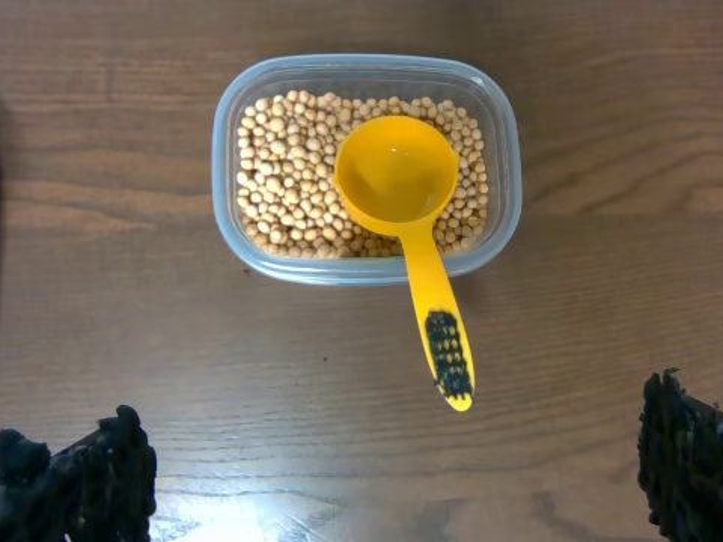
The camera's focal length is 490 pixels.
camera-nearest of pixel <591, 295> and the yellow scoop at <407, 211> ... yellow scoop at <407, 211>
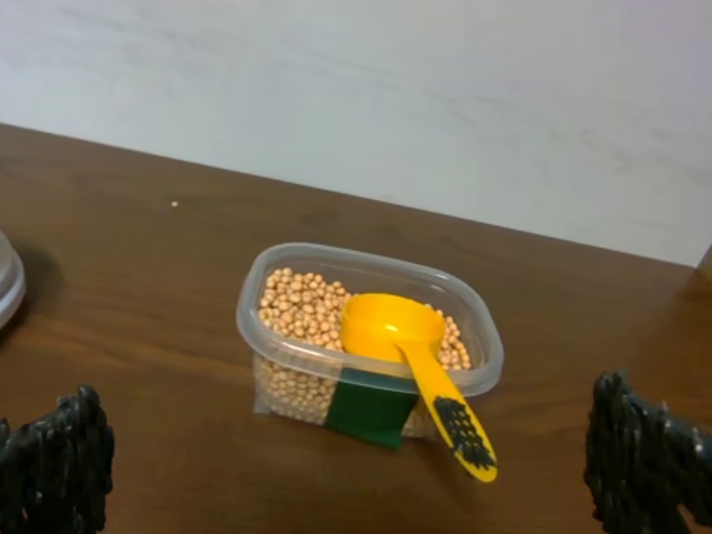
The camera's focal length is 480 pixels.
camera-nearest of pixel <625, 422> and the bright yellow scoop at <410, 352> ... pixel <625, 422>
